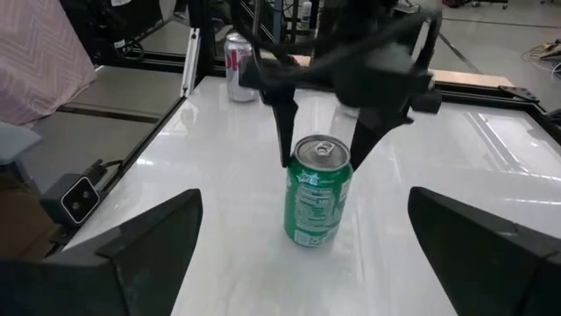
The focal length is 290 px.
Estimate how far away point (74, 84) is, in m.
2.06
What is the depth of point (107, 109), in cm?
192.6
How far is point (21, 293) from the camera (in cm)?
4.2
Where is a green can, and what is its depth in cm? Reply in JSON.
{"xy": [320, 169], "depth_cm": 26.3}
